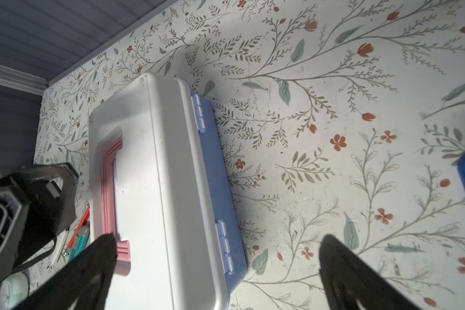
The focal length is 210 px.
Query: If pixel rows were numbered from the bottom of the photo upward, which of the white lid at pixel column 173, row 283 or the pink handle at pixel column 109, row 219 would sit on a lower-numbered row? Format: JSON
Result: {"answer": "the white lid"}
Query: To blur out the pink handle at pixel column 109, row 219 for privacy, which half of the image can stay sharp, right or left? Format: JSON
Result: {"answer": "right"}
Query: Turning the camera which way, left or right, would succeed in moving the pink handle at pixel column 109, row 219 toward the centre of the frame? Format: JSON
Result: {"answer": "left"}
